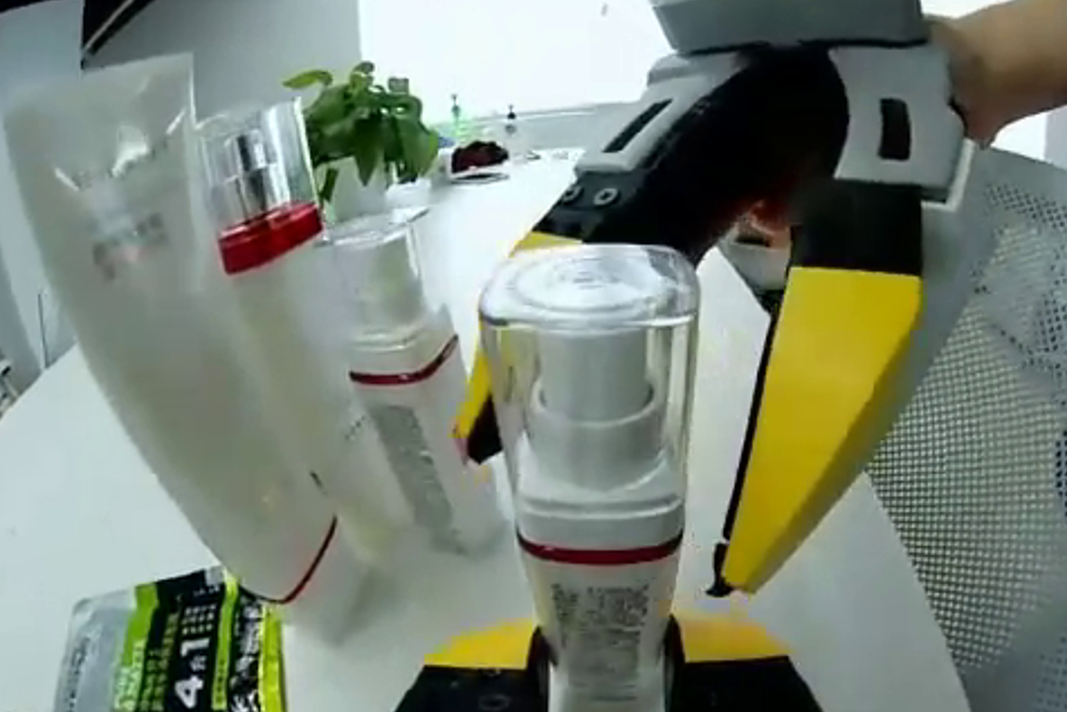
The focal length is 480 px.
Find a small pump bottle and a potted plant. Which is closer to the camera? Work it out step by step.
Small pump bottle: pixel (589, 324), depth ≈ 5.6 cm
Potted plant: pixel (365, 122), depth ≈ 67.7 cm
Comparison: 5.6 < 67.7
Answer: small pump bottle
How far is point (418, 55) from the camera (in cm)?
177.0
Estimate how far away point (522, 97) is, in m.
1.960
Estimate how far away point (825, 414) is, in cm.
6.0
